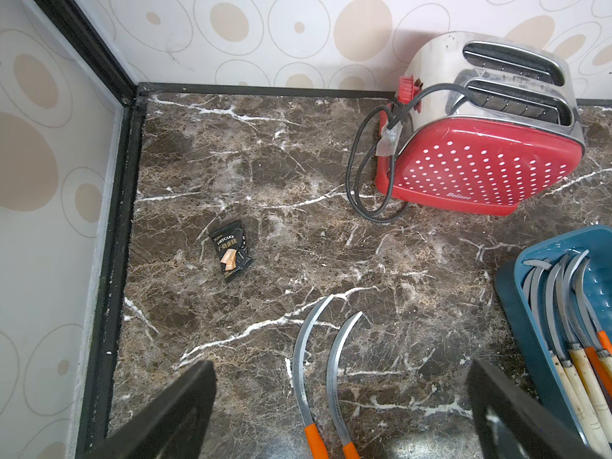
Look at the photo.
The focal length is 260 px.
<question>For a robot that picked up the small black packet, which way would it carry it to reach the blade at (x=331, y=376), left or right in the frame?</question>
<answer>right</answer>
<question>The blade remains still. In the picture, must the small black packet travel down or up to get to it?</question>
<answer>down</answer>
